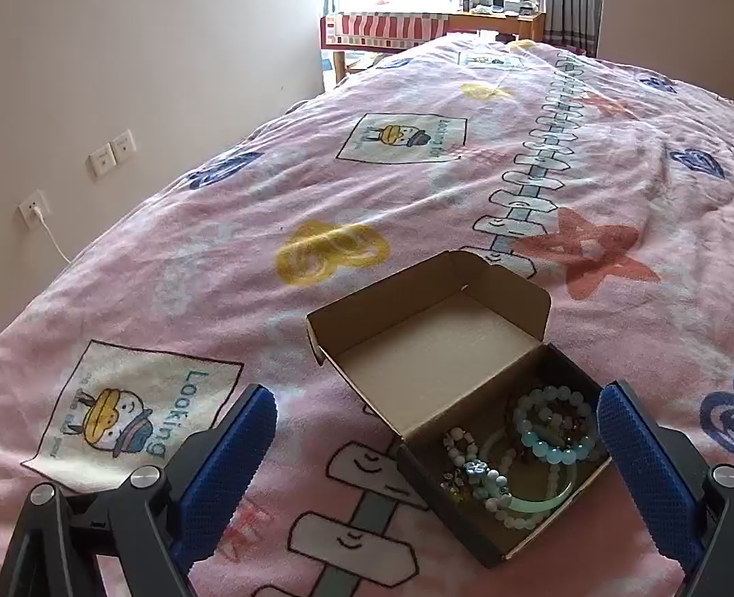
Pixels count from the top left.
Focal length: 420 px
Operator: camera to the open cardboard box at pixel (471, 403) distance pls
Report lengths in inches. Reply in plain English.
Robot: I'd estimate 11.4 inches.
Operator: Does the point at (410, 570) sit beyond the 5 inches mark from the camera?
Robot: Yes
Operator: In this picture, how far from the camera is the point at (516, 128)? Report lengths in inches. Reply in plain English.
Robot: Approximately 25.7 inches.
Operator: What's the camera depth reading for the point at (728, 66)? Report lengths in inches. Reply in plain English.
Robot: 43.0 inches or so.
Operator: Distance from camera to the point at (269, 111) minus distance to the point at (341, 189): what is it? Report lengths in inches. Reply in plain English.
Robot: 48.8 inches behind.
